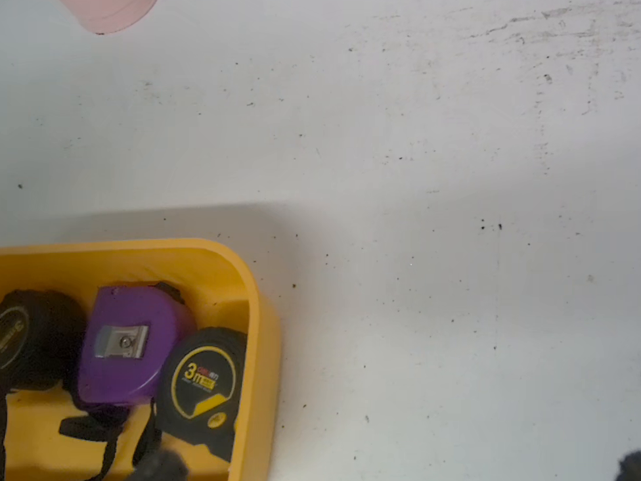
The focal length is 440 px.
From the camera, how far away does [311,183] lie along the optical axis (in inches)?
13.50

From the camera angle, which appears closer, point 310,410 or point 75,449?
point 310,410

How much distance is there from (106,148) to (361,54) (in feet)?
0.769

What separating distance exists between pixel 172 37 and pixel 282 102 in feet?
0.481

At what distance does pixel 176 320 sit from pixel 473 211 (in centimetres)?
20.9

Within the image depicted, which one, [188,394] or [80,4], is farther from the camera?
[80,4]

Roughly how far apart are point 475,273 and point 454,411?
82 mm

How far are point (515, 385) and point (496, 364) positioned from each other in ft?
0.050

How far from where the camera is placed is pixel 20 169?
1.420 ft

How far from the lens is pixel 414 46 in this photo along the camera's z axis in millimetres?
362

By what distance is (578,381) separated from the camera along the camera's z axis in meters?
0.242

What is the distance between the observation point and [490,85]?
1.075 feet

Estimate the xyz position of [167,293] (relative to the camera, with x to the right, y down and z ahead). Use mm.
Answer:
(-98, 32, 314)

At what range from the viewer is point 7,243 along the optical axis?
0.407 metres

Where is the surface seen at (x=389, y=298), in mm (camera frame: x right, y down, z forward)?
(48, 36, 293)

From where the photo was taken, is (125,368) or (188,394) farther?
(125,368)

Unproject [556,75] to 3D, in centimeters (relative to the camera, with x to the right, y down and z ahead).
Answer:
(18.4, -12.0, 31.4)

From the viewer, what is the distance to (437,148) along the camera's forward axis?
32.2 centimetres

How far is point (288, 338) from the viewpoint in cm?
30.5

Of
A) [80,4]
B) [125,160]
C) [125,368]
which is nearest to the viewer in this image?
[125,368]

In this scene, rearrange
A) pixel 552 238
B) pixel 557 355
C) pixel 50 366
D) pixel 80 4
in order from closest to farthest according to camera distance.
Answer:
pixel 557 355, pixel 552 238, pixel 50 366, pixel 80 4

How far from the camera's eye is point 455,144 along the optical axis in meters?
0.319

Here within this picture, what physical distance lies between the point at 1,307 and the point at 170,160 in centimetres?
14.8
